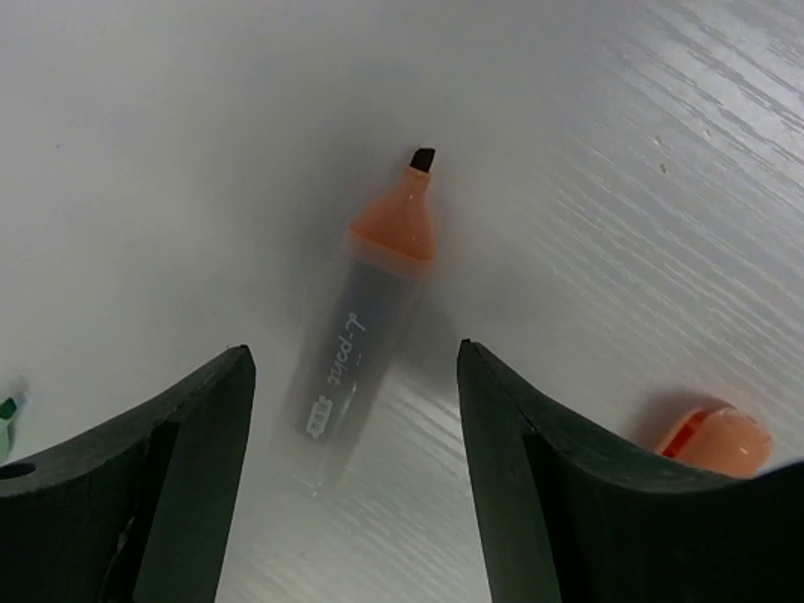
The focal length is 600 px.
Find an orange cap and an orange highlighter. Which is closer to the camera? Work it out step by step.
Orange cap: at (725, 441), depth ≈ 12.9 cm
Orange highlighter: at (340, 372), depth ≈ 15.7 cm
Compare the depths: 12.9 < 15.7
Answer: orange cap
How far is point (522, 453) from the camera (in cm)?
8.4
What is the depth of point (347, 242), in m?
0.15
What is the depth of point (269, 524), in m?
0.19
